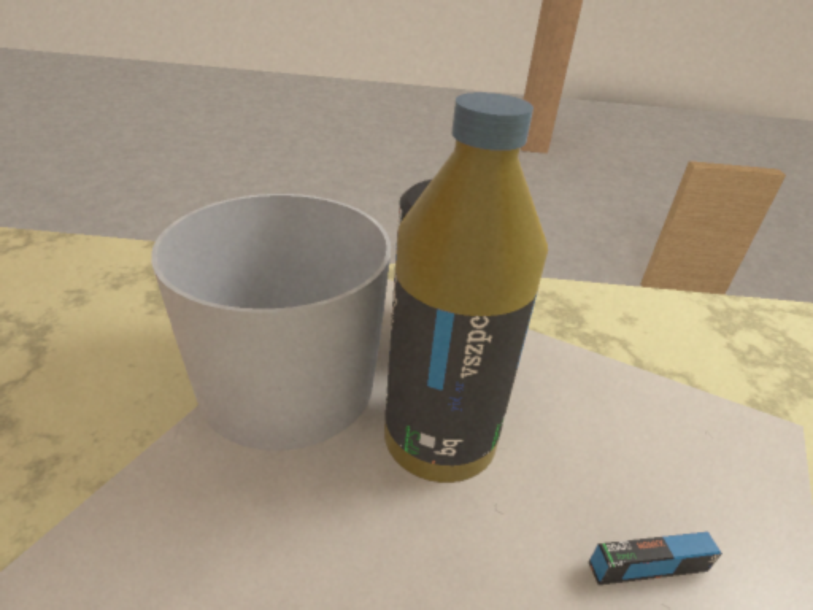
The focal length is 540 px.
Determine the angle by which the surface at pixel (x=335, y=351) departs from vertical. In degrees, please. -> 3
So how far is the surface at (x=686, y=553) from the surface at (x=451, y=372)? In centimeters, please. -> 14
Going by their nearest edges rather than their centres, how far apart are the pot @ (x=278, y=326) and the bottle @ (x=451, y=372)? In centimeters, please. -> 1
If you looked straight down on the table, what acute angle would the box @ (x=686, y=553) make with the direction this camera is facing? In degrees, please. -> 79
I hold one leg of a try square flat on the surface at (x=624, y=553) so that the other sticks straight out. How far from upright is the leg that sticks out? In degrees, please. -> 1
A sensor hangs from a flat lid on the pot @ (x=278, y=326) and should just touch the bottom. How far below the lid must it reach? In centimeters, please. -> 10
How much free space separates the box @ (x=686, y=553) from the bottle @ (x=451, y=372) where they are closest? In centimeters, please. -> 7
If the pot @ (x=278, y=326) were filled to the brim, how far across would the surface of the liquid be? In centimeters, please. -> 12
